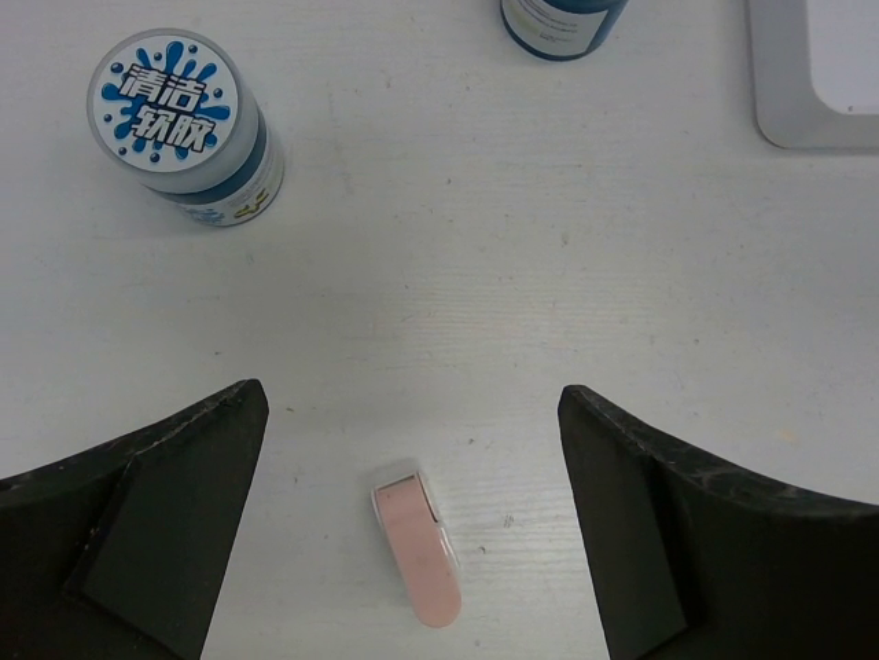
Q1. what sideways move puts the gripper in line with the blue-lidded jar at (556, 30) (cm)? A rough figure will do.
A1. 7 centimeters right

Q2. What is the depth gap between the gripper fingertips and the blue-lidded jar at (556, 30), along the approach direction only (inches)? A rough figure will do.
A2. 8 inches

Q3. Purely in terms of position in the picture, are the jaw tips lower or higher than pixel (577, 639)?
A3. higher

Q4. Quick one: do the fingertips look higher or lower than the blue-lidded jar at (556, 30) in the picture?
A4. lower

